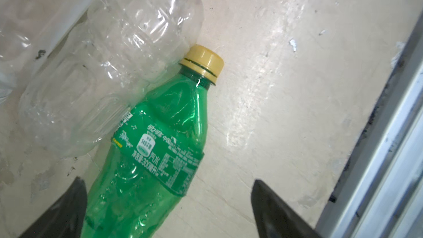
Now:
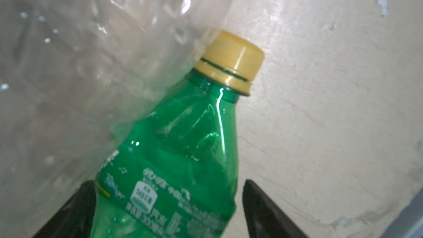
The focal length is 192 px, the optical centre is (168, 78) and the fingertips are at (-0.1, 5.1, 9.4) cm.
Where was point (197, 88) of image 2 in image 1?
[185, 77]
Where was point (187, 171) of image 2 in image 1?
[175, 127]
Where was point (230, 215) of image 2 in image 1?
[200, 157]
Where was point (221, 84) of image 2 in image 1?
[199, 74]
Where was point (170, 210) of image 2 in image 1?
[162, 152]
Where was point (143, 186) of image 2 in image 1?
[147, 137]
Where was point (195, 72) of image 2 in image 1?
[184, 67]
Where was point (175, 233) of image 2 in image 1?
[164, 169]
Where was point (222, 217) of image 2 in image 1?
[195, 155]
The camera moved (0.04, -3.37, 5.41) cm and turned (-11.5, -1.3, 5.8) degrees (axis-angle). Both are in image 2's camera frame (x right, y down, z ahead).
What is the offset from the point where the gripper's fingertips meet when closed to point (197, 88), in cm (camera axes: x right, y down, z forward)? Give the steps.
Match in image 1: (185, 77)
Lens distortion: small
Corrected for the turn = (185, 77) rotated by (11.5, 1.3, -5.8) degrees = (188, 36)
Parallax in y = 36 - 88 = -52 px
Pixels from centre = 36 - 78 = -42 px
Depth = (focal length * move down - pixels from centre * move ahead) / parallax = (192 * (-3.37) - (-42) * 5.41) / (-52) = (-647.04 - (-227.22)) / (-52) = -419.82 / (-52) = 8.1 cm
Right of the camera = (x - centre x) * depth / focal length = (197 - 168) * 8.1 / 192 = 1.2 cm
Down from the camera = (y - centre y) * depth / focal length = (88 - 78) * 8.1 / 192 = 0.4 cm
Offset = (right, down, depth) - fingertips = (1.2, 0.4, 8.1) - (-0.1, 5.1, 9.4) = (1.3, -4.7, -1.3) cm
Between the fingers? no
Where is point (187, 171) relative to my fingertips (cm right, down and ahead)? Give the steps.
Match in image 1: (175, 127)
Lens distortion: small
Corrected for the turn = (175, 127) rotated by (11.5, 1.3, -5.8) degrees = (182, 86)
Parallax in y = 86 - 171 = -85 px
Pixels from centre = 86 - 78 = 8 px
Depth = (focal length * move down - pixels from centre * move ahead) / parallax = (192 * (-3.37) - 8 * 5.41) / (-85) = (-647.04 - 43.28) / (-85) = -690.32 / (-85) = 8.1 cm
Right of the camera: about 0.8 cm
Down from the camera: about 3.7 cm
Offset = (right, down, depth) - fingertips = (0.8, 3.7, 8.1) - (-0.1, 5.1, 9.4) = (0.9, -1.4, -1.3) cm
Between the fingers? no
